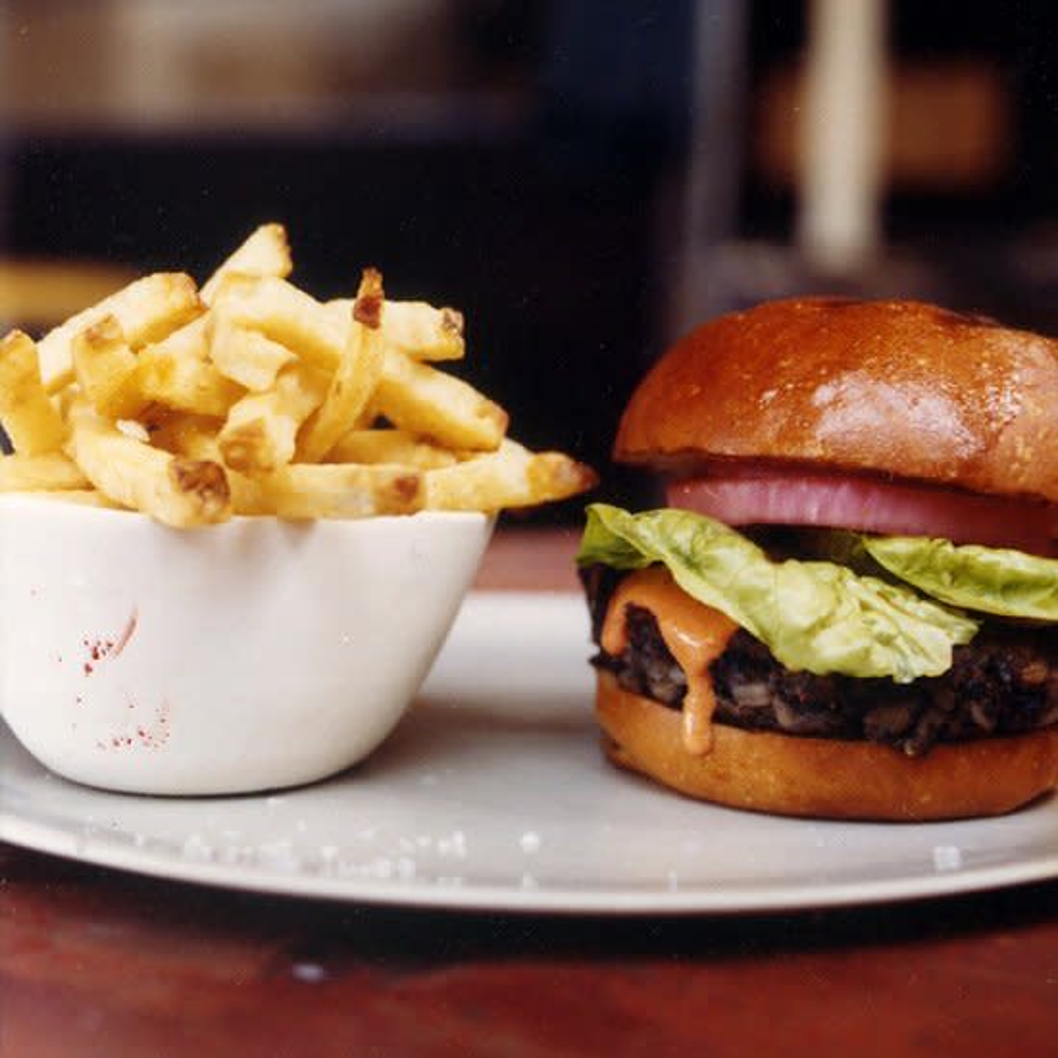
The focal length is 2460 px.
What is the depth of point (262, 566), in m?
0.514
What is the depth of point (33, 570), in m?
0.516
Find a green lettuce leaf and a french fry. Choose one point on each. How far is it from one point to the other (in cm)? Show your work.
Green lettuce leaf: pixel (785, 597), depth ≈ 52.6 cm
French fry: pixel (349, 374), depth ≈ 50.4 cm
Gap in the image plane ≈ 10.3 cm
Depth gap = 52.6 − 50.4 = 2.2 cm
Total distance = √(gap in the image plane² + depth gap²) = √(10.3² + 2.2²) = 10.5 cm
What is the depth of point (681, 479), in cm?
57.6
